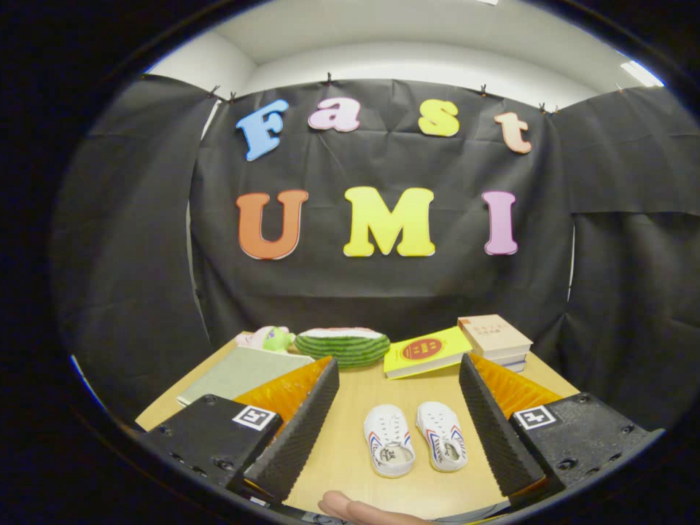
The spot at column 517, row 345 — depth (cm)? 49.4 centimetres, roughly.
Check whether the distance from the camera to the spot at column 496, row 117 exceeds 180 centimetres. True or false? False
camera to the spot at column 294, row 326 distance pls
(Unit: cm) Its depth is about 95.3 centimetres.
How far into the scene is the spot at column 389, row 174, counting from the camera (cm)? It's 86.6 centimetres away.
